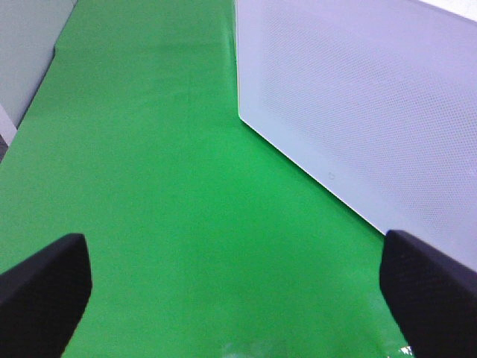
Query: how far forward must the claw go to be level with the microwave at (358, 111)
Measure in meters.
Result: Approx. 0.239 meters.
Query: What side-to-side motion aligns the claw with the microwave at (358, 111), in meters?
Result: About 0.117 meters to the right.
